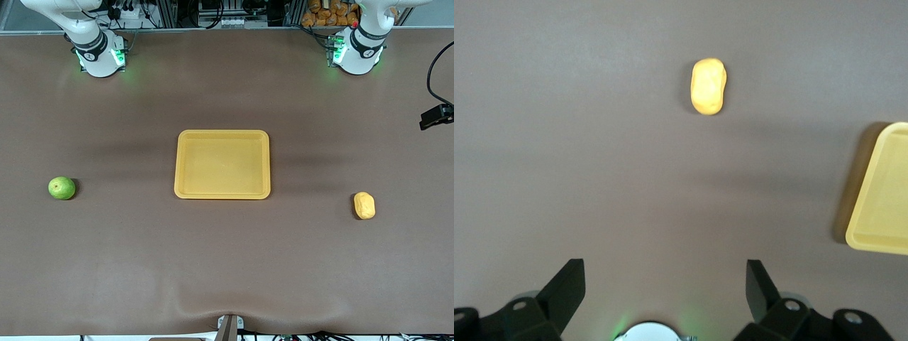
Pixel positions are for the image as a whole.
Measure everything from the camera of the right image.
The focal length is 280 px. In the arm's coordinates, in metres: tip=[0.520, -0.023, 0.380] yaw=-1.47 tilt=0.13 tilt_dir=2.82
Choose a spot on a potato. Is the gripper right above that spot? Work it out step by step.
Potato: at (707, 86)
Going straight down, the gripper lands at: (688, 164)
Gap right in the image ~ 0.035 m
Gap up in the image ~ 0.139 m
Image right, in the arm's axes = (cos(yaw), sin(yaw)) = (cos(-1.47), sin(-1.47)) = (0.101, -0.995)
Image up, in the arm's axes = (-sin(yaw), cos(yaw)) = (0.995, 0.101)
Move = gap right * image right + gap up * image up = 0.035 * (0.101, -0.995) + 0.139 * (0.995, 0.101) = (0.142, -0.021) m
New position = tip + move = (0.520, -0.023) + (0.142, -0.021) = (0.662, -0.044) m
Distance to move = sqrt(0.142**2 + (-0.021)**2) = 0.144 m
Lined up (within 0.02 m)? 0.144 >= 0.02, so no
